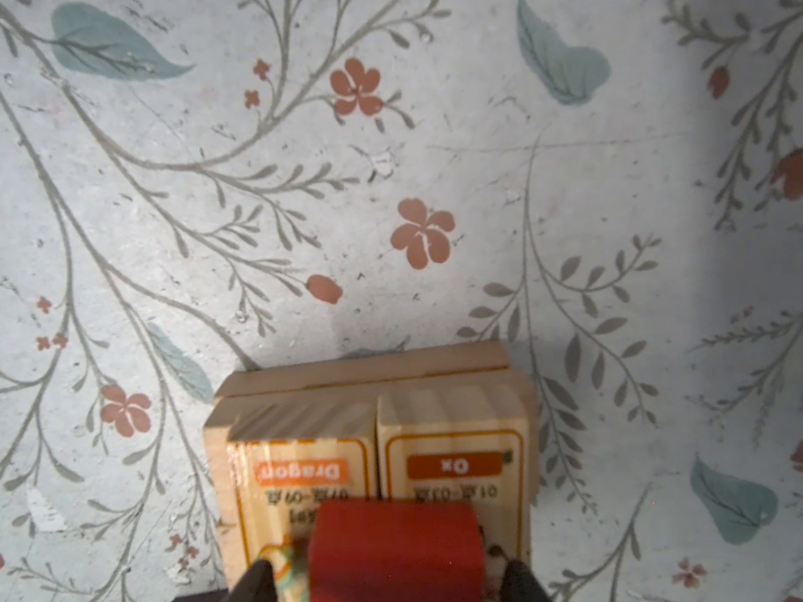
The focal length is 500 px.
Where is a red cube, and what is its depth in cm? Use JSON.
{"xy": [393, 553], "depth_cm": 8.6}
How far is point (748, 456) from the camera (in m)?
0.145
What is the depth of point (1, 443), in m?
0.144
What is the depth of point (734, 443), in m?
0.143
